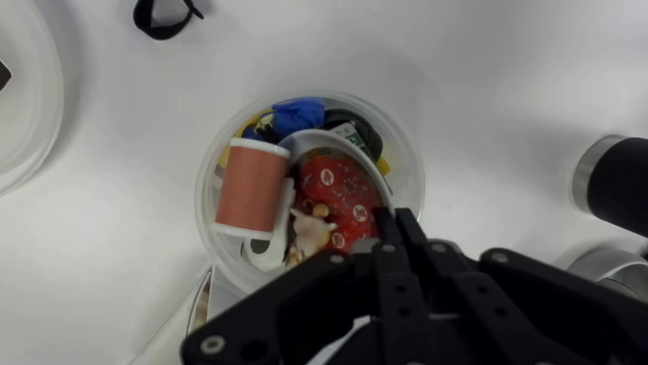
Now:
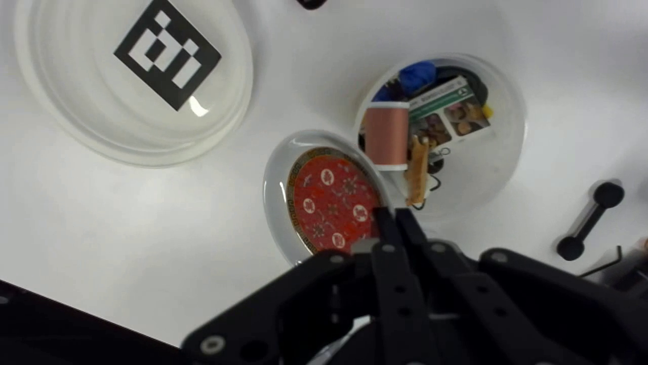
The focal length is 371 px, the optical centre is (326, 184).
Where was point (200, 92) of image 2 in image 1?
out of view
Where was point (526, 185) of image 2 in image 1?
hidden
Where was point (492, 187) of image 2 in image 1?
hidden
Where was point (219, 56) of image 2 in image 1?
[10, 74]
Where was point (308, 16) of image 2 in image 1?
[157, 47]
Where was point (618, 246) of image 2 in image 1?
hidden
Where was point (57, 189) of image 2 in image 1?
out of view
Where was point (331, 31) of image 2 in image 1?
[186, 70]
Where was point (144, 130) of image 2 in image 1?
out of view
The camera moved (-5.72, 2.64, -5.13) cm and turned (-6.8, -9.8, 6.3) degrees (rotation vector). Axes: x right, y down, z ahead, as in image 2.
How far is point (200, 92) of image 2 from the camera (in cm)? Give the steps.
Same point in image 1: out of view, so can't triangulate
Depth by eye ≈ 26.7 cm
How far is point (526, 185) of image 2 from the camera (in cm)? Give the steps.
Same point in image 1: hidden, so can't triangulate
Depth by eye ≈ 34.7 cm
